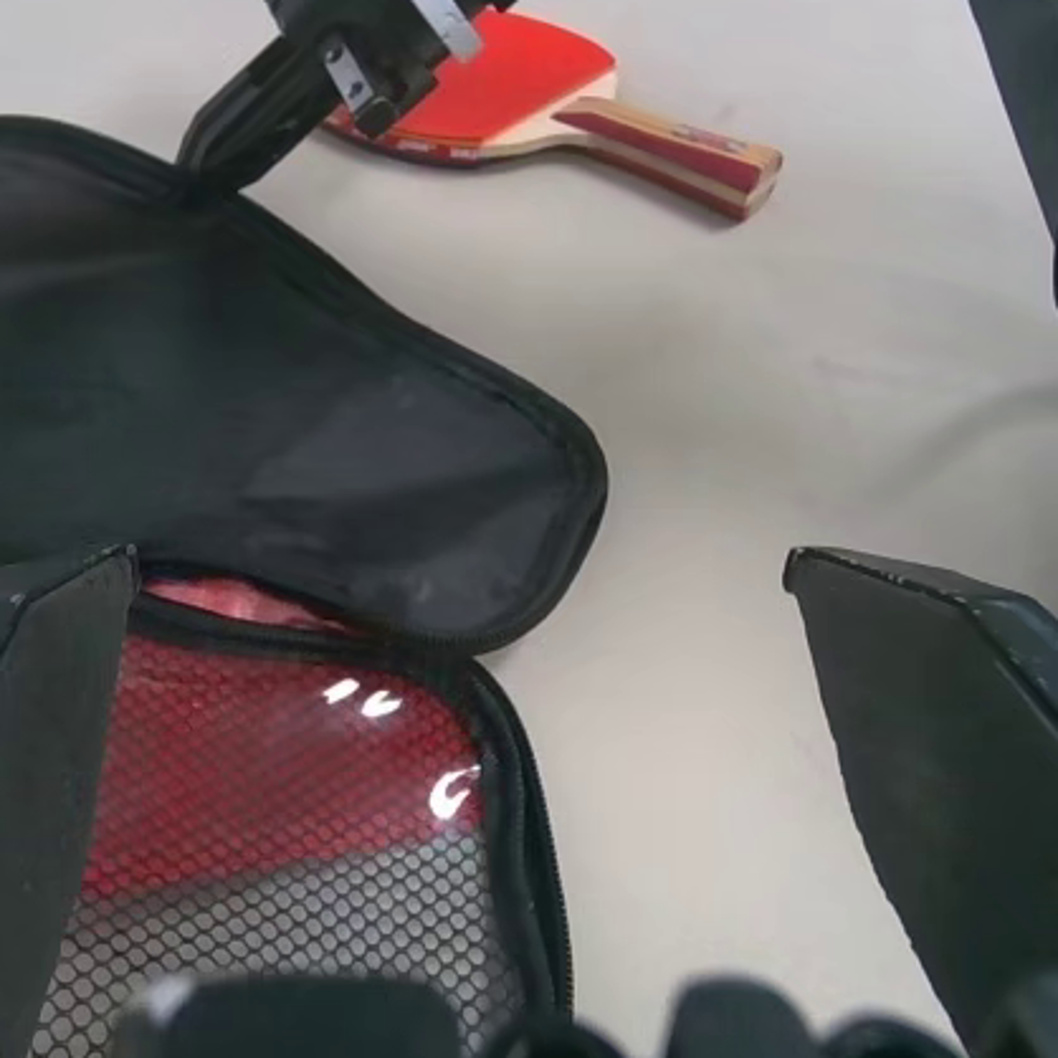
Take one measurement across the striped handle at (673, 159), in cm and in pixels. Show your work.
True size ≈ 8.2 cm
Endpoints: (584, 133), (771, 188)
Size in the image = √((771 - 584)² + (188 - 133)²) = 195 px
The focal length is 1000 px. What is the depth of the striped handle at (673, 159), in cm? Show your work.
Depth = focal length · true size / size in the image = 1000 · 8.2 / 195 = 42.1 cm
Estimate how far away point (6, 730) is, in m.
0.069
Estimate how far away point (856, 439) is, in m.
0.319
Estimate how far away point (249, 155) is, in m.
0.345
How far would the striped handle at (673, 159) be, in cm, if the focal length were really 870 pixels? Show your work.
Depth = focal length · true size / size in the image = 870 · 8.2 / 195 = 36.6 cm
